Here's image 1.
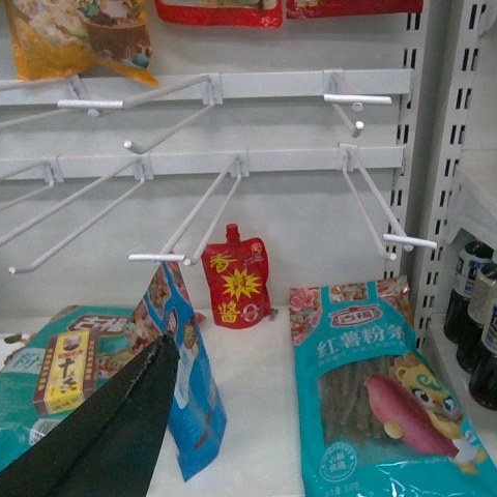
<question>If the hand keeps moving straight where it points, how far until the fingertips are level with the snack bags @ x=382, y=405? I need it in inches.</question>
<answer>It's 9.6 inches.</answer>
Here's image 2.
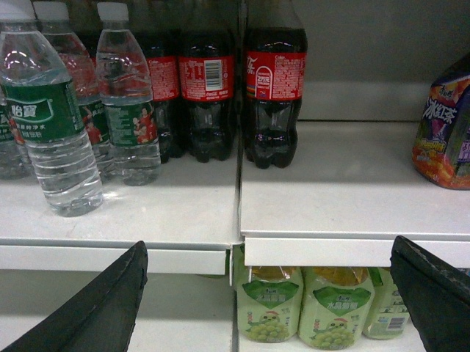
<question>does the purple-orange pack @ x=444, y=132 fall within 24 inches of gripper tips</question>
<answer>Yes.</answer>
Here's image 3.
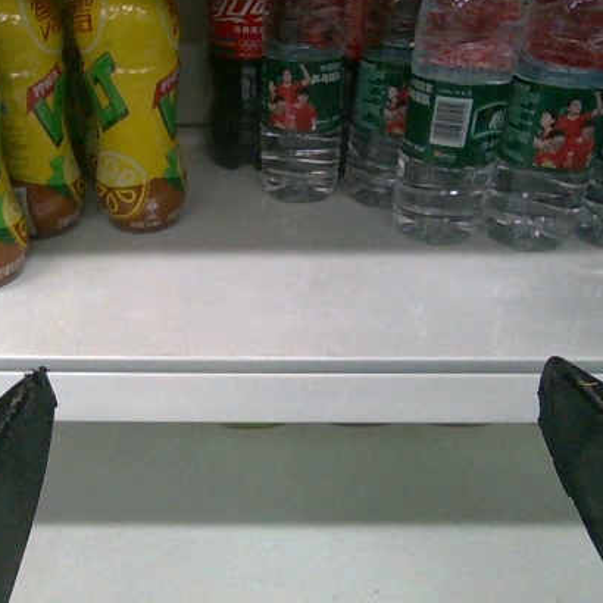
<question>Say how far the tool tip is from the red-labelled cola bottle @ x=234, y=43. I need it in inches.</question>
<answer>About 16.7 inches from the red-labelled cola bottle @ x=234, y=43.</answer>
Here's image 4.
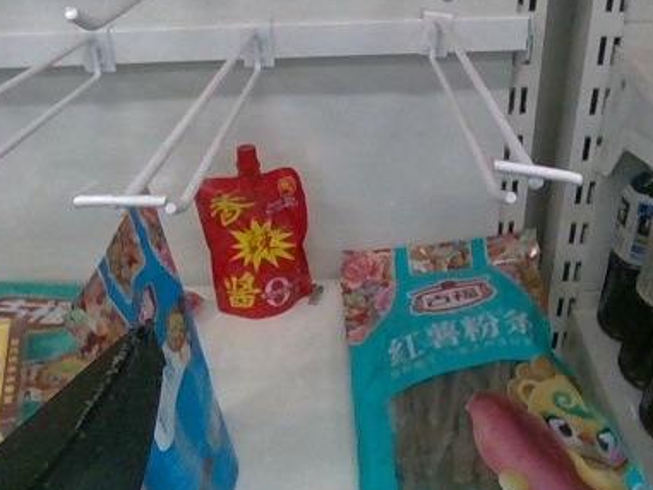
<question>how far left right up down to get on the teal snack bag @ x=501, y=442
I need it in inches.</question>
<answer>That's 3.1 inches to the right and 12.3 inches down.</answer>
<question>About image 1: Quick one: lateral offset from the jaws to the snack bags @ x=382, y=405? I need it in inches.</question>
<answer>Roughly 3.1 inches to the right.</answer>
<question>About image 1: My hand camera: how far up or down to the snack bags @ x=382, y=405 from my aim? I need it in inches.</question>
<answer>The snack bags @ x=382, y=405 is 12.3 inches down.</answer>
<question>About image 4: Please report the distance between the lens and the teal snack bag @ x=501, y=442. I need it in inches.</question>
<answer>It's 18.6 inches away.</answer>
